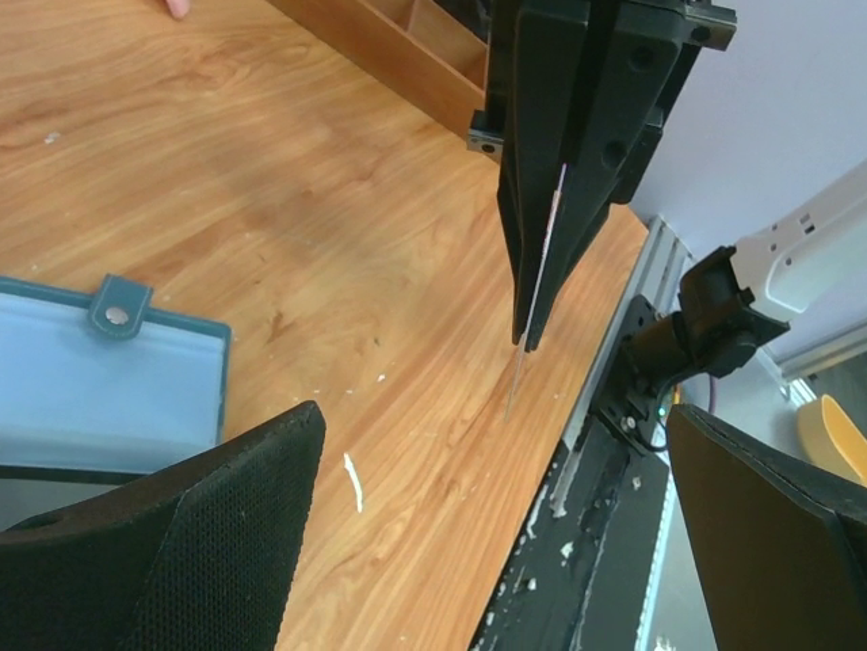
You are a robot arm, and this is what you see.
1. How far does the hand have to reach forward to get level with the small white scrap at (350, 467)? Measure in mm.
Around 71mm to go.
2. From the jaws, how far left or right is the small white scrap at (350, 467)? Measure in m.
Looks like 0.084m to the left.
